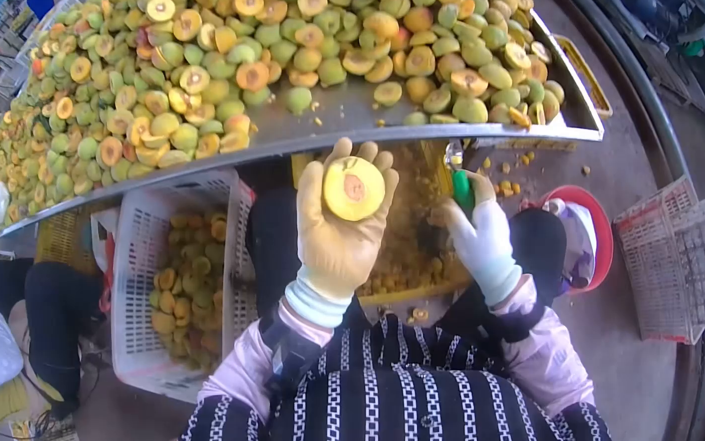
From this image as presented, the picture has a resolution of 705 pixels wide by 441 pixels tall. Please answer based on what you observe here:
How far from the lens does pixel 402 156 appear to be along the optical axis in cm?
88.2

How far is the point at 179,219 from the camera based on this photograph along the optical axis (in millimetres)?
865

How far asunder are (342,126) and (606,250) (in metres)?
0.709

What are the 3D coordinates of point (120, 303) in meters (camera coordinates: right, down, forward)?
(-0.592, 0.200, 0.592)

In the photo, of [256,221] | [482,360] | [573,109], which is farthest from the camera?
[573,109]

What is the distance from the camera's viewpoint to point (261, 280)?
1.519 ft

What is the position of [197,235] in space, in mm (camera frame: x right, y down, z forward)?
(-471, 37, 844)

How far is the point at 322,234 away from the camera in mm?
279

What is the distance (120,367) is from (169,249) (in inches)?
15.85

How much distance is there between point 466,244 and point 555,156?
95.6cm

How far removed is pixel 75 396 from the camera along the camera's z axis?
0.553 meters

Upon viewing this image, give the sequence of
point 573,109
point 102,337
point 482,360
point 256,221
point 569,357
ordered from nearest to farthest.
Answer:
point 569,357 < point 482,360 < point 256,221 < point 573,109 < point 102,337

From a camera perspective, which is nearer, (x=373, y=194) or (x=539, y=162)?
(x=373, y=194)

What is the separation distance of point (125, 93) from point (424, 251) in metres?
0.773

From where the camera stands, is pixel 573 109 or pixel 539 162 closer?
pixel 573 109

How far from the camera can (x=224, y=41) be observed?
473mm

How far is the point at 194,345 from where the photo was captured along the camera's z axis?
0.733 meters

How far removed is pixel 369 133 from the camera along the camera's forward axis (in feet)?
1.578

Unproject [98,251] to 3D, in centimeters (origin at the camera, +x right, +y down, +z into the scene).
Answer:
(-73.4, 7.0, 65.6)

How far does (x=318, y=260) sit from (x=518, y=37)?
0.654 m

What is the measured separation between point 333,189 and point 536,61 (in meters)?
0.610

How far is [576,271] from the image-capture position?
54.7 cm
